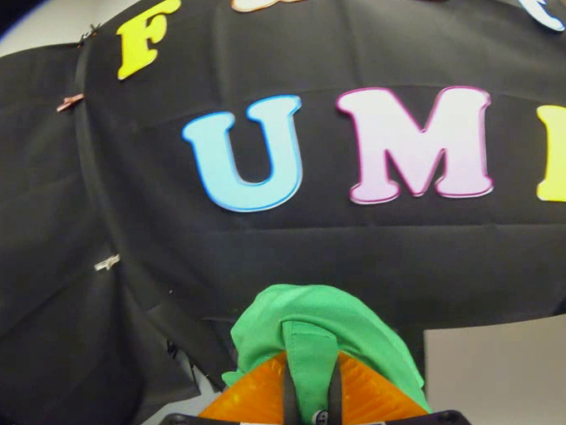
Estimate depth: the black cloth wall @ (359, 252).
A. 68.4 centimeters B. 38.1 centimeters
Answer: A
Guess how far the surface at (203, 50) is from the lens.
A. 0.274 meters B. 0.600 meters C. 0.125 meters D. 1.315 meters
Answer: B
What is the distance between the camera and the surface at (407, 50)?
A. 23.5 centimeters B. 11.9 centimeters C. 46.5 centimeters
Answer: C
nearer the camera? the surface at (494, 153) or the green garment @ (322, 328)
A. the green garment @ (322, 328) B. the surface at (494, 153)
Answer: A
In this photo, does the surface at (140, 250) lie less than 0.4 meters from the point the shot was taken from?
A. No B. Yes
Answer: A
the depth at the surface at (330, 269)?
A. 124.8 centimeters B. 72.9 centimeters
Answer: B
